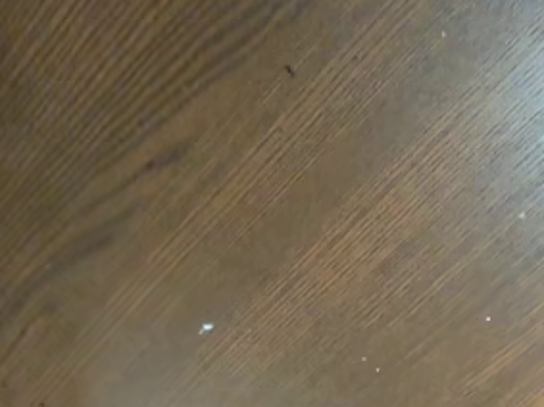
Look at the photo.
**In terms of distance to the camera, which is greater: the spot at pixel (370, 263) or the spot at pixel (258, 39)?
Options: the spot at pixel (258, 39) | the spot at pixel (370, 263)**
the spot at pixel (370, 263)

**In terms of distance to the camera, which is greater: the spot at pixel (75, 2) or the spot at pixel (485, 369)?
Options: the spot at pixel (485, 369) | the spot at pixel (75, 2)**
the spot at pixel (485, 369)

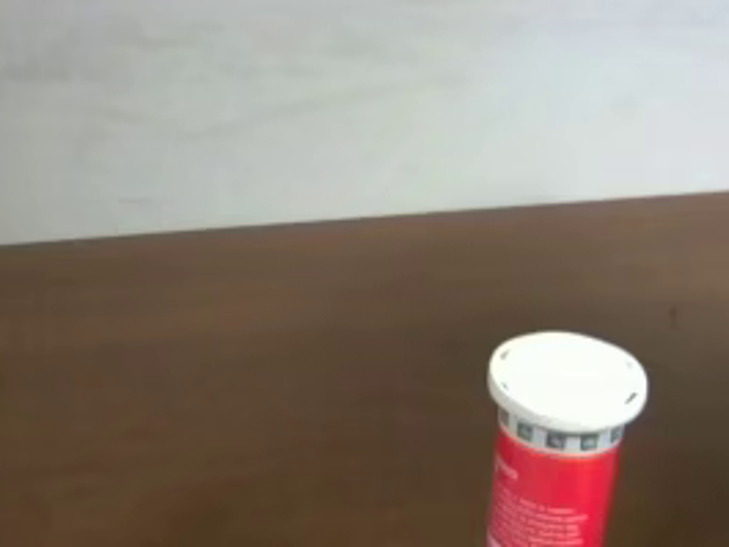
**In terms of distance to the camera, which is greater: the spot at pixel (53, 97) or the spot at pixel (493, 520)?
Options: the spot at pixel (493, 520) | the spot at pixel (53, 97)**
the spot at pixel (53, 97)

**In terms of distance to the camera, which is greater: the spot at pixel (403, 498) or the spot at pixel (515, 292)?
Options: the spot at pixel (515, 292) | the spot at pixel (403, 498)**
the spot at pixel (515, 292)

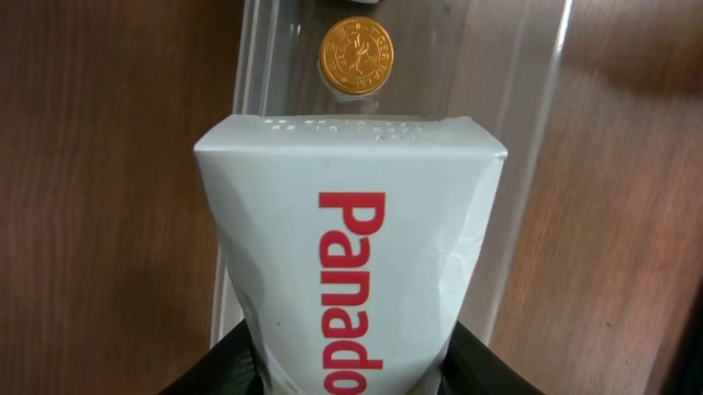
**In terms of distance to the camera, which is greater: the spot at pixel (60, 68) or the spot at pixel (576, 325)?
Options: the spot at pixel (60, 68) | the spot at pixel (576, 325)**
the spot at pixel (576, 325)

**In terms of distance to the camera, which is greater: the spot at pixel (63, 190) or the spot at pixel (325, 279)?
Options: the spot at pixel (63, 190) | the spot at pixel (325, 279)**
the spot at pixel (63, 190)

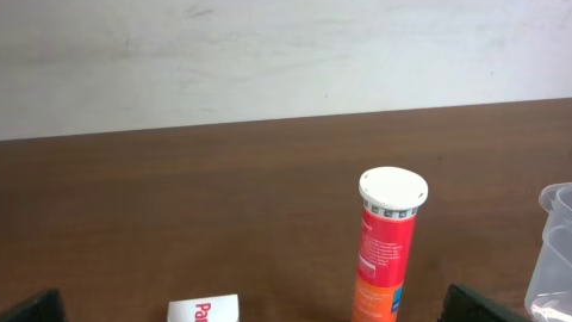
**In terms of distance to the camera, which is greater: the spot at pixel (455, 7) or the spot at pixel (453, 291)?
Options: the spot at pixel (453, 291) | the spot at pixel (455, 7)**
the spot at pixel (455, 7)

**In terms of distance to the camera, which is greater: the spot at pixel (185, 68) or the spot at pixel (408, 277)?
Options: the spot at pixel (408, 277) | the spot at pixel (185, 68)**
the spot at pixel (185, 68)

